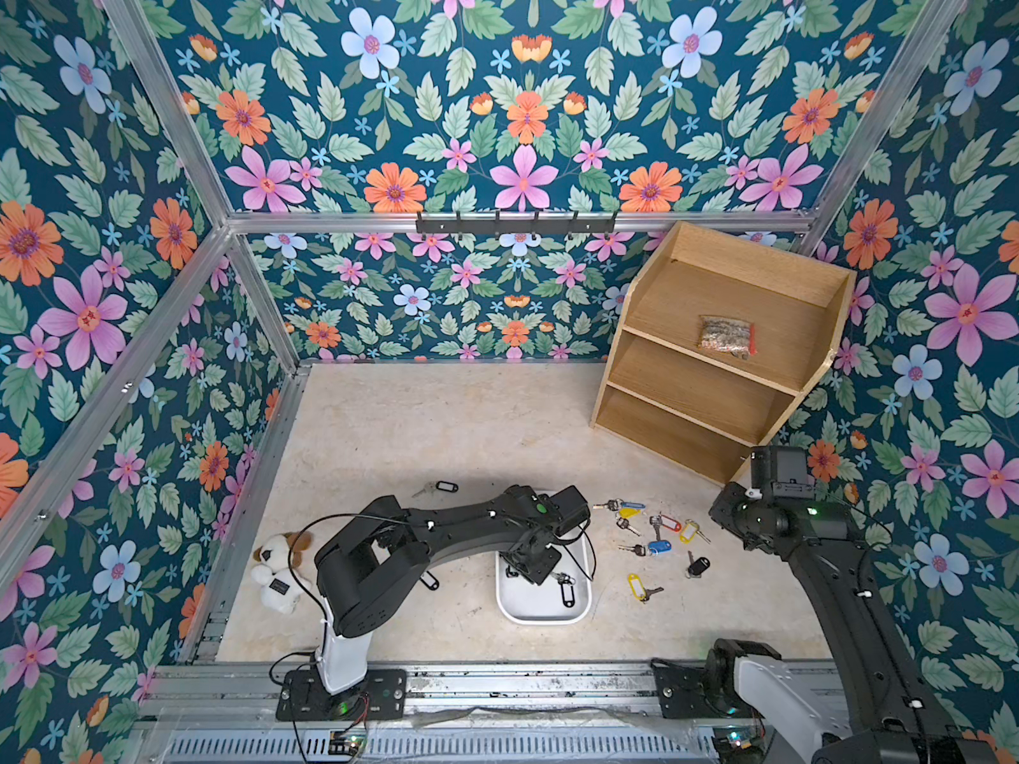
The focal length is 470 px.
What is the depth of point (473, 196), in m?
0.924
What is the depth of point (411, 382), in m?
1.192
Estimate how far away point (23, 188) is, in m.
0.569
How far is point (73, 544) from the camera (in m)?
0.638
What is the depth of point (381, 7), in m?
0.694
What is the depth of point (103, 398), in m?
0.644
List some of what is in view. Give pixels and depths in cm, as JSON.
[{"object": "red white tag key", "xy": [658, 521], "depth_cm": 94.4}, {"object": "black tag key", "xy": [445, 486], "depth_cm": 99.4}, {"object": "blue tag key", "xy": [663, 545], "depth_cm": 91.1}, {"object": "yellow frame tag key", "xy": [642, 593], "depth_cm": 85.0}, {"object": "wooden shelf unit", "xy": [721, 333], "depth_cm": 79.9}, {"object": "aluminium front rail", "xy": [162, 696], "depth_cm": 76.6}]
